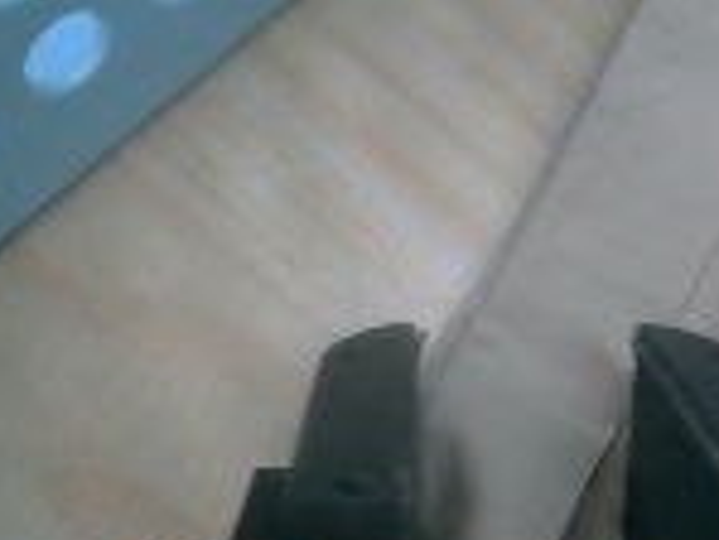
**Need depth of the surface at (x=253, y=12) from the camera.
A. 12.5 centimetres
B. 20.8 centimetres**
A

